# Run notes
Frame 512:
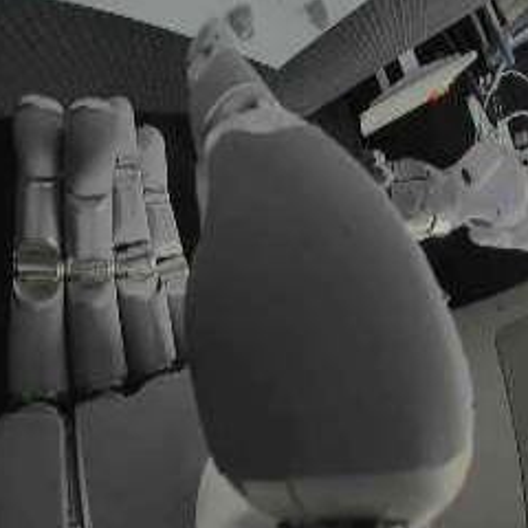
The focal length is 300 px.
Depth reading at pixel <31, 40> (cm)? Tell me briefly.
It's 12.7 centimetres away.
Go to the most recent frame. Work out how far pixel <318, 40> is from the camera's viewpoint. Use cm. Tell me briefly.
About 35.2 centimetres from the camera.
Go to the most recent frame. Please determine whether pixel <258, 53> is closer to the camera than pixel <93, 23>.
No
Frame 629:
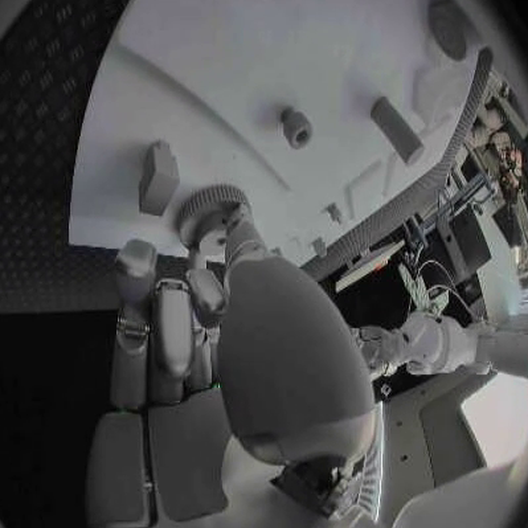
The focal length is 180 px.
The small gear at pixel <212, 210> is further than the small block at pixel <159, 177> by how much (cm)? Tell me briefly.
5.5 centimetres more distance.
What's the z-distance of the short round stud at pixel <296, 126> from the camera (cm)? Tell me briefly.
The camera is 7.3 centimetres from the short round stud at pixel <296, 126>.
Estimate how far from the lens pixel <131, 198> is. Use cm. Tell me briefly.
Looks like 8.6 centimetres.
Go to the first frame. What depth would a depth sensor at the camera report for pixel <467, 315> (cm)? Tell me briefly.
Close to 234.2 centimetres.
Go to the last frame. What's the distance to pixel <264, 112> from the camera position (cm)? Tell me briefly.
Depth: 7.5 centimetres.
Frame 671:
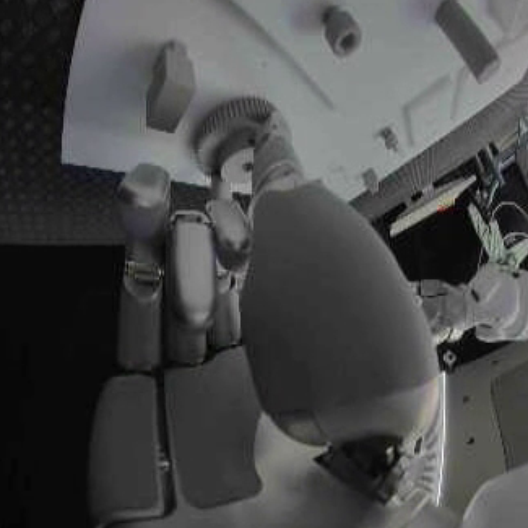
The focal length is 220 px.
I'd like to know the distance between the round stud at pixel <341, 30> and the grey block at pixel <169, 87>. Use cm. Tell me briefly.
Straight line: 6.3 centimetres.
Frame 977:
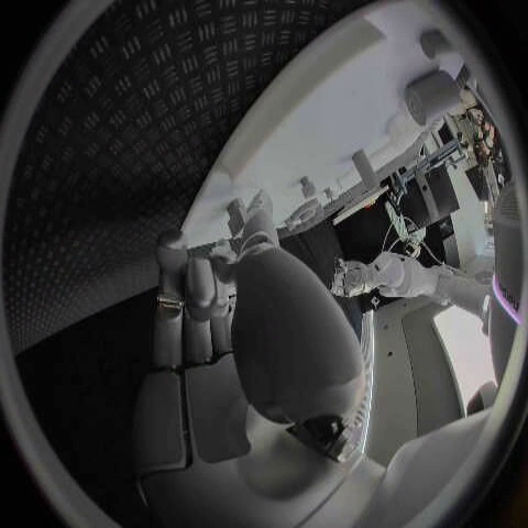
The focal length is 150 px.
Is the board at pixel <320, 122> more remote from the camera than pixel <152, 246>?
No
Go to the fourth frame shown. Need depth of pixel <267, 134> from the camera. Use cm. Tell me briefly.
Close to 6.6 centimetres.
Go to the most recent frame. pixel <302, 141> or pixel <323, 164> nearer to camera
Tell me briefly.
Pixel <302, 141> is nearer the lens.
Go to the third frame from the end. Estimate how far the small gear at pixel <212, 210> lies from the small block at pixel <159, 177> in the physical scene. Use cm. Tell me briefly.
~5.6 centimetres
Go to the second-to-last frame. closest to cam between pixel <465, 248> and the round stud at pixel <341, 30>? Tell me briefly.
Closer: the round stud at pixel <341, 30>
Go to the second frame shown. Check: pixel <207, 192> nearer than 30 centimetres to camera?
Yes
